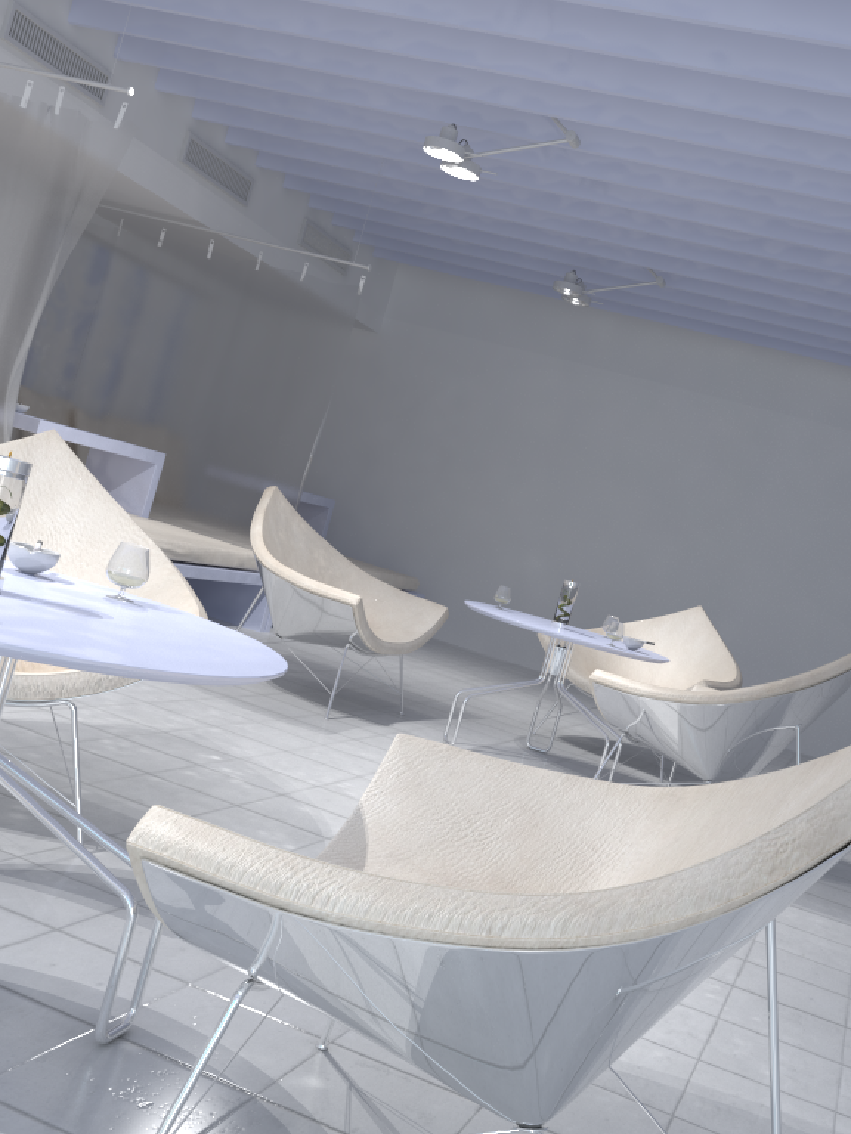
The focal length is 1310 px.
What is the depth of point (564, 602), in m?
5.067
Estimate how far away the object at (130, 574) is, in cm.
212.9
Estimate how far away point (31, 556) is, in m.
2.105
